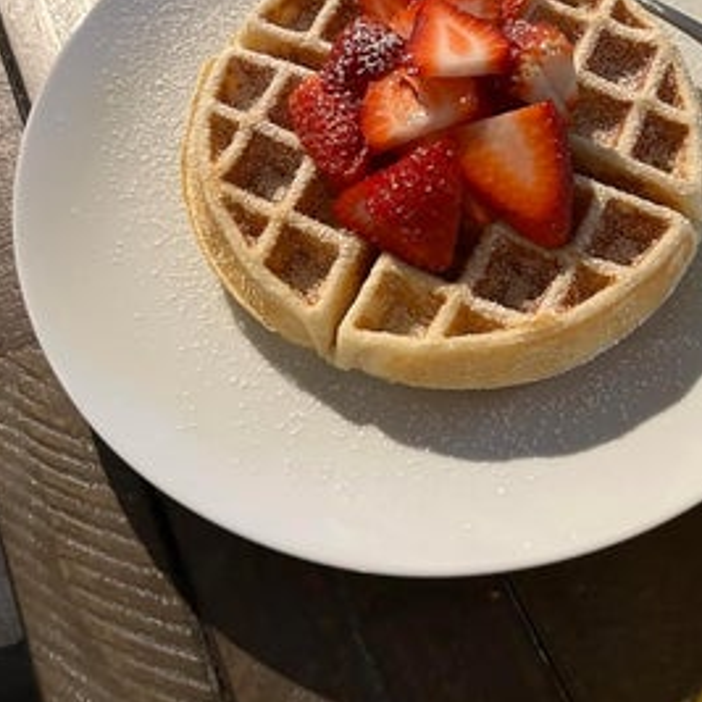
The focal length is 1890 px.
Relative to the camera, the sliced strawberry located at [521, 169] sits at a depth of 22.9 in.
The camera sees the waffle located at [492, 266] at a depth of 23.2 in.
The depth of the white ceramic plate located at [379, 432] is 21.9 in.
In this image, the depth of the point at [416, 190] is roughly 22.5 in.
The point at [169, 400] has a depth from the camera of 22.1 in.
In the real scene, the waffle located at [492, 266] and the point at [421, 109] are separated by 2.1 in, point to point.
